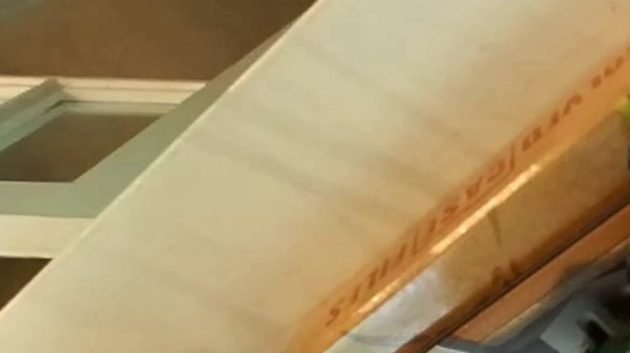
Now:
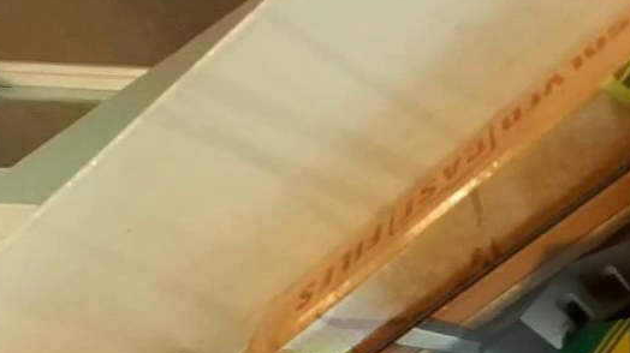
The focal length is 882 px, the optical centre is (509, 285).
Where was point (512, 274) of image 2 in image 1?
[532, 293]
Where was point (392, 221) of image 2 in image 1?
[416, 239]
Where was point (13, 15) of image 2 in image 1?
[88, 29]
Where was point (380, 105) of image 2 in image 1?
[407, 124]
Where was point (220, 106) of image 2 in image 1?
[254, 127]
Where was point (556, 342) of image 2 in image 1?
out of view
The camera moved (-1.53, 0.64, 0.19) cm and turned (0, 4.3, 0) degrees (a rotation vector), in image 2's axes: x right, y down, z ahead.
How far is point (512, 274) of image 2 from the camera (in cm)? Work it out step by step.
In image 1: (532, 293)
Lens distortion: small
Corrected for the turn = (532, 293) rotated by (0, -4.3, 0) degrees = (466, 293)
Parallax in x = 466 - 512 = -46 px
Pixels from centre = 466 - 509 = -43 px
Depth = (focal length × move right - pixels from centre × move ahead) / parallax = (882 × (-1.53) - (-43) × 0.19) / (-46) = (-1349.46 - (-8.17)) / (-46) = -1341.29 / (-46) = 29.2 cm
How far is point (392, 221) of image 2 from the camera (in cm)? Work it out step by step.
In image 1: (416, 239)
Lens distortion: small
Corrected for the turn = (416, 239) rotated by (0, -4.3, 0) degrees = (348, 239)
Parallax in x = 348 - 392 = -44 px
Pixels from centre = 348 - 509 = -161 px
Depth = (focal length × move right - pixels from centre × move ahead) / parallax = (882 × (-1.53) - (-161) × 0.19) / (-44) = (-1349.46 - (-30.59)) / (-44) = -1318.87 / (-44) = 30.0 cm
